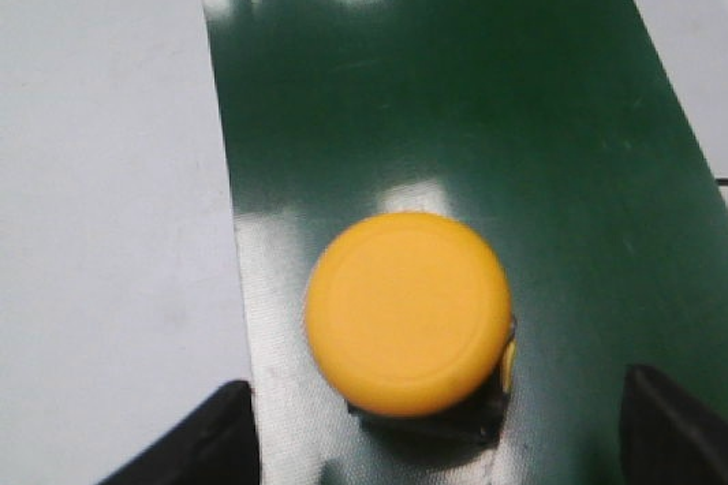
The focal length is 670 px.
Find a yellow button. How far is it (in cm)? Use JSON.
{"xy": [407, 314], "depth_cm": 12.2}
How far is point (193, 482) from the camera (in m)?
0.086
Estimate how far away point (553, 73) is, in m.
0.227
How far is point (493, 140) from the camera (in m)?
0.219
